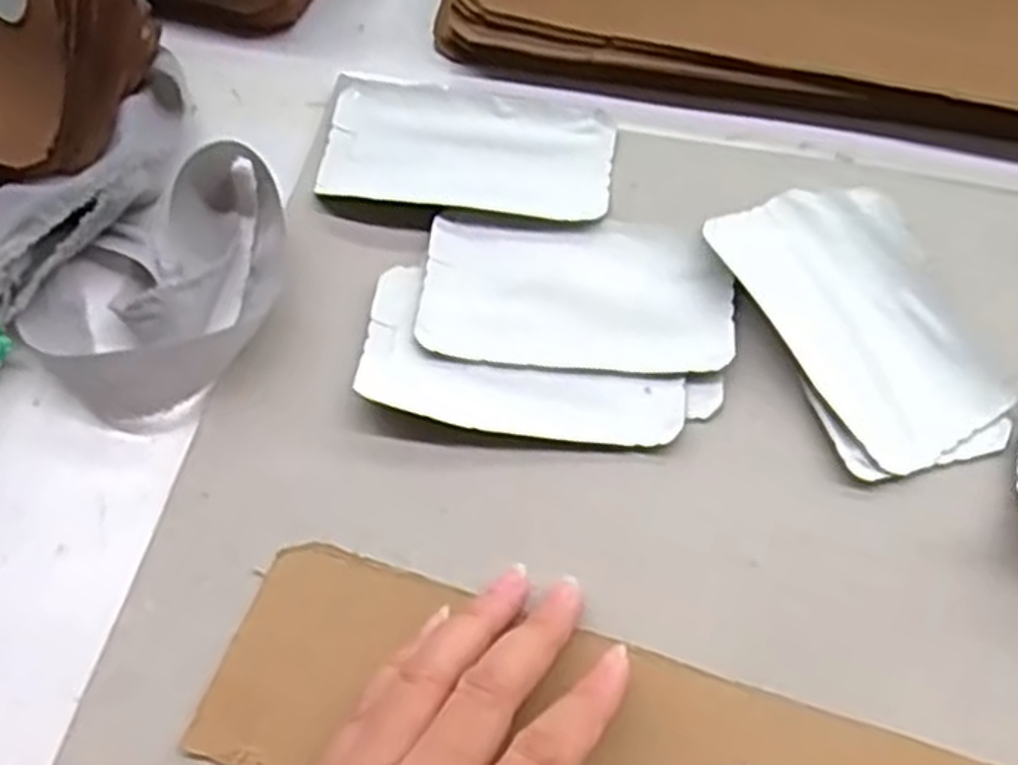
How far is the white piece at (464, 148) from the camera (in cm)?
40.9
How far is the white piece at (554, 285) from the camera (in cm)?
37.7
